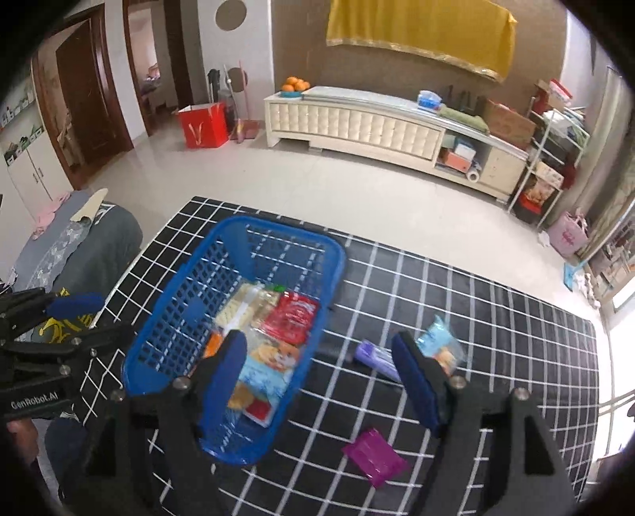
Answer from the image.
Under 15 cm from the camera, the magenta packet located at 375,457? No.
